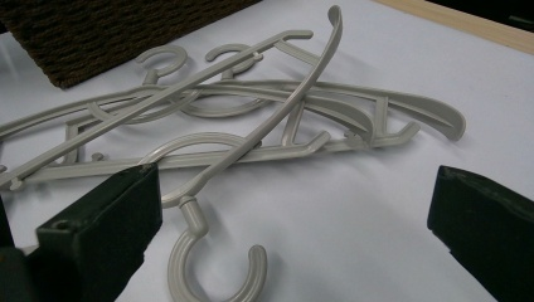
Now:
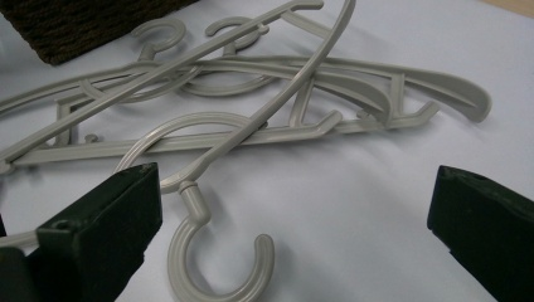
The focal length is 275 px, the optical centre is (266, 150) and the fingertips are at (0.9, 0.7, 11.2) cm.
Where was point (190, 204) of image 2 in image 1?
[189, 217]
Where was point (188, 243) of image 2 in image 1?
[187, 254]
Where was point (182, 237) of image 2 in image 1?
[181, 248]
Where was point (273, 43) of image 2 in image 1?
[268, 68]
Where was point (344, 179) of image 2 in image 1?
[333, 194]
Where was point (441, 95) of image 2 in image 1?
[422, 116]
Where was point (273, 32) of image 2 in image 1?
[268, 58]
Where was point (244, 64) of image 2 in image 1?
[241, 88]
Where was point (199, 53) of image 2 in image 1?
[200, 78]
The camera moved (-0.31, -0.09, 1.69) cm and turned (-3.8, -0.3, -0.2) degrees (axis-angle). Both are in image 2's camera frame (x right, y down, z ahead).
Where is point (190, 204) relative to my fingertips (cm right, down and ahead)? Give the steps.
Same point in image 1: (189, 217)
Lens distortion: small
Without the rotation = (189, 217) rotated by (3.8, 0.3, 0.2) degrees = (191, 198)
Disparity in y = 198 - 204 = -6 px, too small to triangulate
Depth ~ 17.3 cm
Right of the camera = (x - centre x) * depth / focal length = (190 - 266) * 17.3 / 275 = -4.8 cm
Down from the camera = (y - centre y) * depth / focal length = (204 - 150) * 17.3 / 275 = 3.4 cm
From the fingertips = (right, down, depth) - fingertips = (-4.8, 3.4, 17.3) - (0.9, 0.7, 11.2) = (-5.7, 2.7, 6.1) cm
Between the fingers? no
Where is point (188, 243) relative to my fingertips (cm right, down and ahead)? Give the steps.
Same point in image 1: (187, 254)
Lens distortion: small
Without the rotation = (187, 254) rotated by (3.8, 0.3, 0.2) degrees = (190, 233)
Disparity in y = 233 - 243 = -10 px
Pixels from centre = 233 - 150 = 83 px
Depth = (focal length * move down - pixels from centre * move ahead) / disparity = (275 * (-0.09) - 83 * 1.69) / (-10) = (-24.75 - 140.27) / (-10) = -165.02 / (-10) = 16.5 cm
Right of the camera = (x - centre x) * depth / focal length = (188 - 266) * 16.5 / 275 = -4.7 cm
Down from the camera = (y - centre y) * depth / focal length = (243 - 150) * 16.5 / 275 = 5.6 cm
From the fingertips = (right, down, depth) - fingertips = (-4.7, 5.6, 16.5) - (0.9, 0.7, 11.2) = (-5.6, 4.9, 5.3) cm
Between the fingers? no
